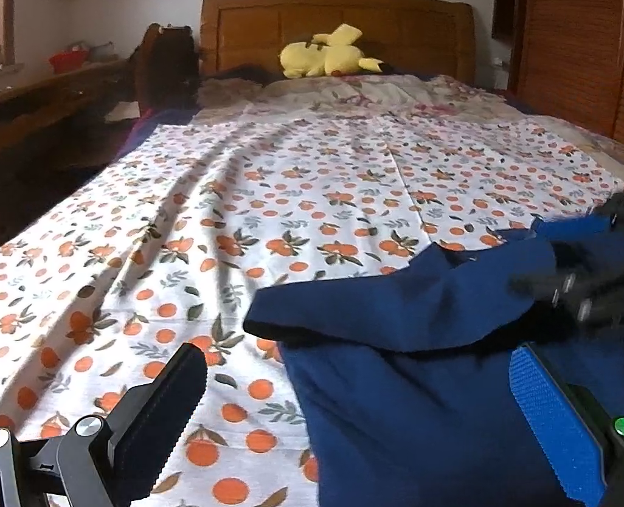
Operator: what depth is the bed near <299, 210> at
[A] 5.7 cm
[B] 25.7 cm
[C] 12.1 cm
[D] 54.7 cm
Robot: [D] 54.7 cm
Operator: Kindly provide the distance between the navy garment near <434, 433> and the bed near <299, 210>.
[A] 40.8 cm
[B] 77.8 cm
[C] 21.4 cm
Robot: [A] 40.8 cm
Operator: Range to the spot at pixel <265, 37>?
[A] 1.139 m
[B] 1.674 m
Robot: [B] 1.674 m
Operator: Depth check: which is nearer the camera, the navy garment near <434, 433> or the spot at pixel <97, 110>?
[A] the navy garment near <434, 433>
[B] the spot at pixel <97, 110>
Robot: [A] the navy garment near <434, 433>
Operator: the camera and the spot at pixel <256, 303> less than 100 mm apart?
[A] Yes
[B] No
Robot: [B] No
